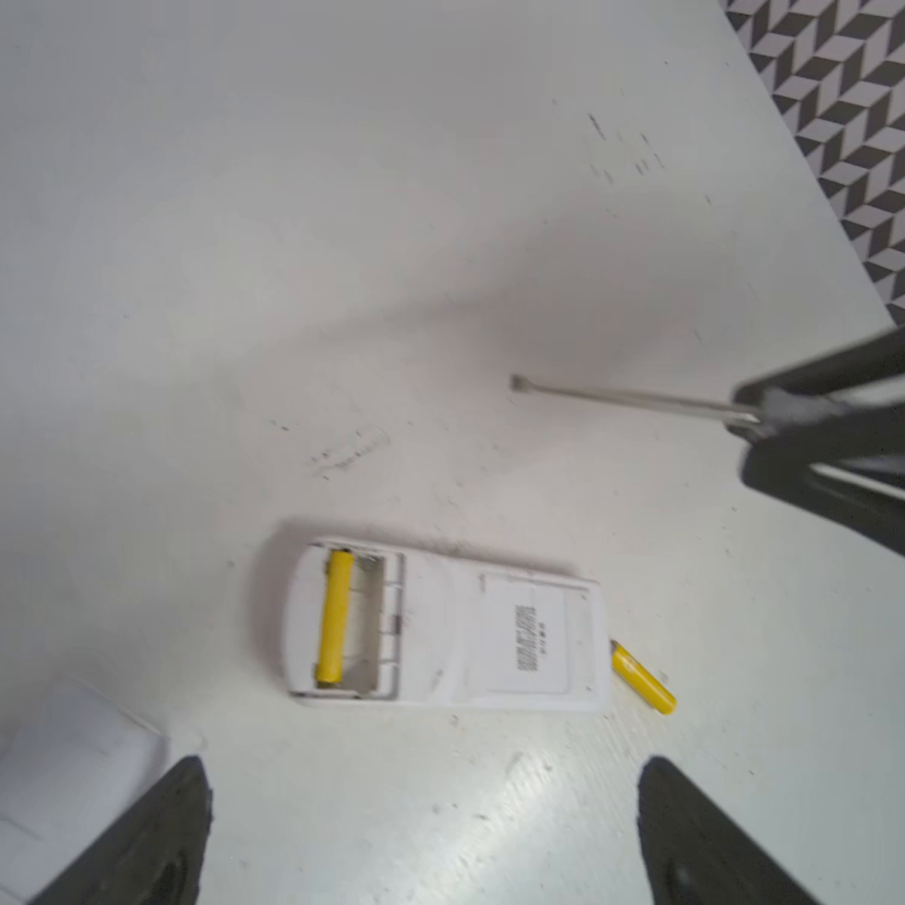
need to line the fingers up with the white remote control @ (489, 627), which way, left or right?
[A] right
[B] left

[A] right

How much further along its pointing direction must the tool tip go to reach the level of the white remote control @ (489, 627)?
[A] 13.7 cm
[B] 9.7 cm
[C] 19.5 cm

[B] 9.7 cm

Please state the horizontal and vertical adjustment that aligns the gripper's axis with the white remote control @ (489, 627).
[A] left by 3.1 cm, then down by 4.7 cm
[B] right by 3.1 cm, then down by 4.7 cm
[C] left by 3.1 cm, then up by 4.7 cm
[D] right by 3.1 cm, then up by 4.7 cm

[B] right by 3.1 cm, then down by 4.7 cm

